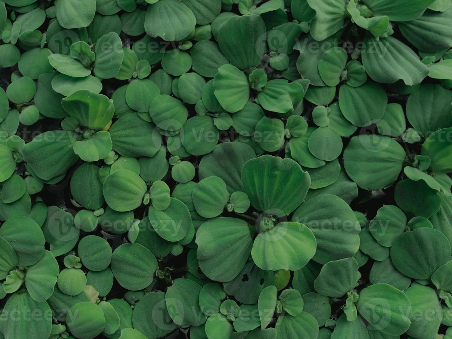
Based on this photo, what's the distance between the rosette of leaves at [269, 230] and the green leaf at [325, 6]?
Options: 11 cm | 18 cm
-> 18 cm
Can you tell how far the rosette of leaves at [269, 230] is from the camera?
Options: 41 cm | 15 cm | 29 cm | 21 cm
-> 41 cm
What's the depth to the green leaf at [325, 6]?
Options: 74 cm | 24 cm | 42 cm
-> 42 cm
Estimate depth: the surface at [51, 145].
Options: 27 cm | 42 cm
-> 42 cm
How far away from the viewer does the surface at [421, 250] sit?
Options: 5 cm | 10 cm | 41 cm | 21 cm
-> 41 cm
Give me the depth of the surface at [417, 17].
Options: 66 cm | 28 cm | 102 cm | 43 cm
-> 43 cm
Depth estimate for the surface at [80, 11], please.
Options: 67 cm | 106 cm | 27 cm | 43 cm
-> 43 cm
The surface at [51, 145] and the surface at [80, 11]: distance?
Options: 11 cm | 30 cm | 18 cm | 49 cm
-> 11 cm
